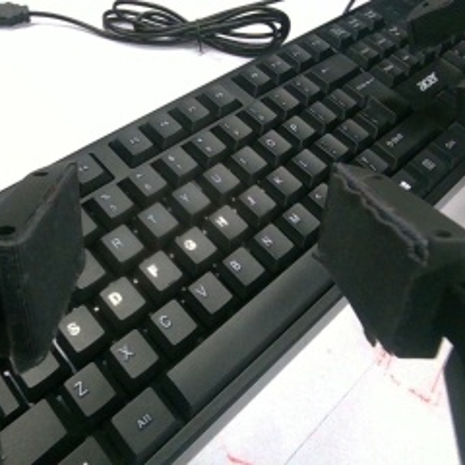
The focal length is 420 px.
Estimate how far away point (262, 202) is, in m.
0.189
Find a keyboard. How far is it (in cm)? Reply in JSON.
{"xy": [204, 289], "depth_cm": 16.5}
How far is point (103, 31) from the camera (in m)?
0.275
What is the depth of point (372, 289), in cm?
8.9
